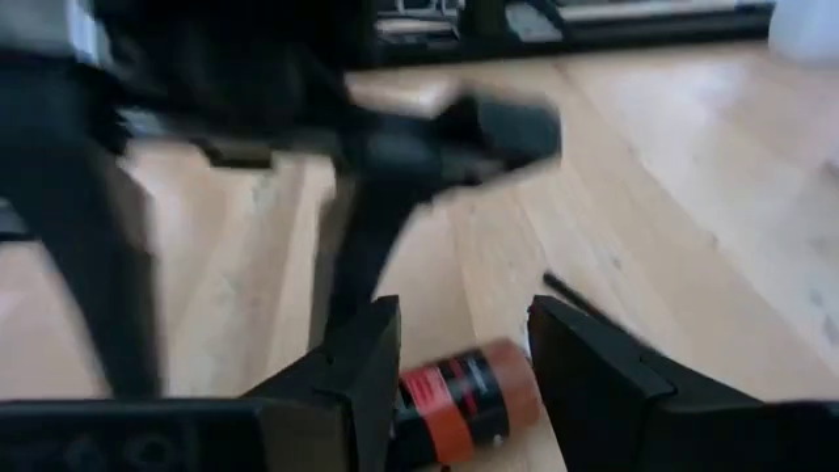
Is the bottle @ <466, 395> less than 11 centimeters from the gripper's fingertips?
Yes.
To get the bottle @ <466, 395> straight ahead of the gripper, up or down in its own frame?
Down.
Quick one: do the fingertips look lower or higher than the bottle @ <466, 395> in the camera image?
Higher.
